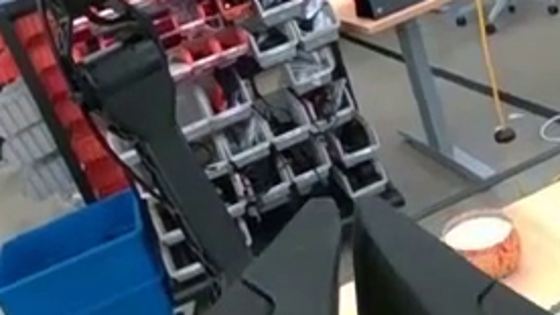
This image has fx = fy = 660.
Compare the depth of the spot at pixel x=522, y=102 and the spot at pixel x=418, y=212; which is closer to the camera? The spot at pixel x=418, y=212
Nearer to camera: the spot at pixel x=278, y=279, or the spot at pixel x=205, y=72? The spot at pixel x=278, y=279
I want to know how far the spot at pixel x=278, y=279 is from the spot at pixel x=522, y=102. Roughly is fine. 3.2 metres
